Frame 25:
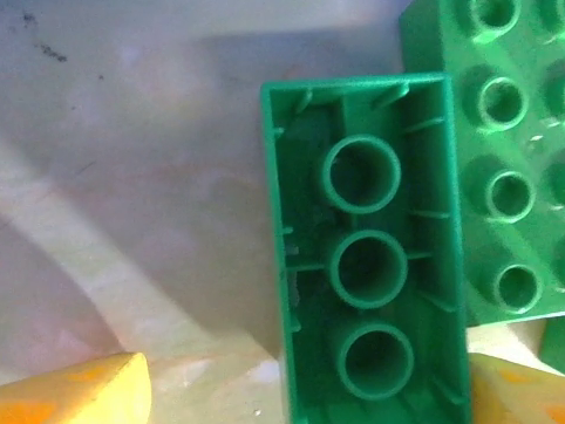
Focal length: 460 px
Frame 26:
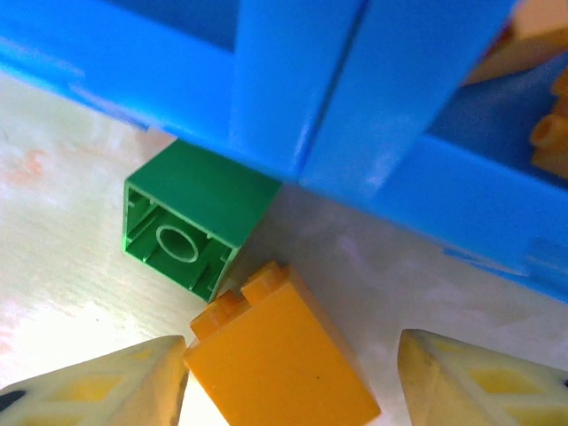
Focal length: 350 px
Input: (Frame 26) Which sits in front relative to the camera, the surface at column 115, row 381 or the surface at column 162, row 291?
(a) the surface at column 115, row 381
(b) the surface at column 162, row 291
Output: a
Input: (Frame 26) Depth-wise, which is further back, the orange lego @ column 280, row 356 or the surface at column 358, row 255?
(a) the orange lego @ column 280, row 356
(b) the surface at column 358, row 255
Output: b
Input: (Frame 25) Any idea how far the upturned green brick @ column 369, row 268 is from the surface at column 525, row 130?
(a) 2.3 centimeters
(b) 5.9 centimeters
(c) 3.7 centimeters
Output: c
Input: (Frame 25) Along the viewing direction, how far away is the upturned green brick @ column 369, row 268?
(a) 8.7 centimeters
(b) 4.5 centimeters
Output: a
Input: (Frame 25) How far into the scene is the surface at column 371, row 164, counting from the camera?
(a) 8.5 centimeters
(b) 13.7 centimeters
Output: a
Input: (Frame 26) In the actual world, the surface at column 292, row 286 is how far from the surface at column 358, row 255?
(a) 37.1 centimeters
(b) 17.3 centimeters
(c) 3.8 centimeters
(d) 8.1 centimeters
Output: c
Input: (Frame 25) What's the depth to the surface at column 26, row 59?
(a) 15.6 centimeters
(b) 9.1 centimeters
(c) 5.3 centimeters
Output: b
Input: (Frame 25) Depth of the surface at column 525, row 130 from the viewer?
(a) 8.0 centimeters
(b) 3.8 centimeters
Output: a
